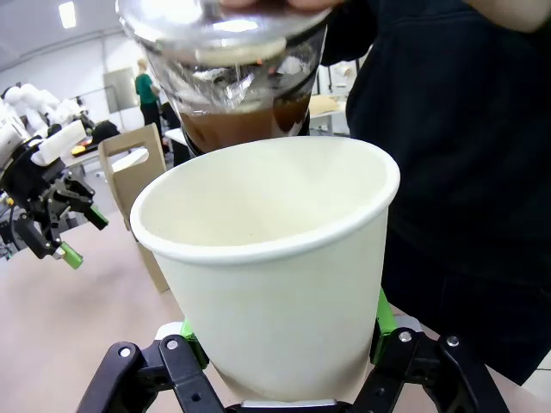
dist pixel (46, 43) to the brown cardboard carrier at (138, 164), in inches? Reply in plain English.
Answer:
A string stretched from pixel (46, 43) to the brown cardboard carrier at (138, 164) would measure 235 inches.
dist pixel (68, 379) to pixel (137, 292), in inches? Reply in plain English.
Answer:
A string stretched from pixel (68, 379) to pixel (137, 292) would measure 7 inches.
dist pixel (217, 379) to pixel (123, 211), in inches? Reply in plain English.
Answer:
A string stretched from pixel (217, 379) to pixel (123, 211) would measure 11 inches.
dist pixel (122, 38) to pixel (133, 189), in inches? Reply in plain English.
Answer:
A string stretched from pixel (122, 38) to pixel (133, 189) would measure 257 inches.
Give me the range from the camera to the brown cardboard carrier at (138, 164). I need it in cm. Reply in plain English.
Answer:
The brown cardboard carrier at (138, 164) has a depth from the camera of 45 centimetres.
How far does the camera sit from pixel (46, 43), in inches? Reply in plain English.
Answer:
The camera is separated from pixel (46, 43) by 153 inches.
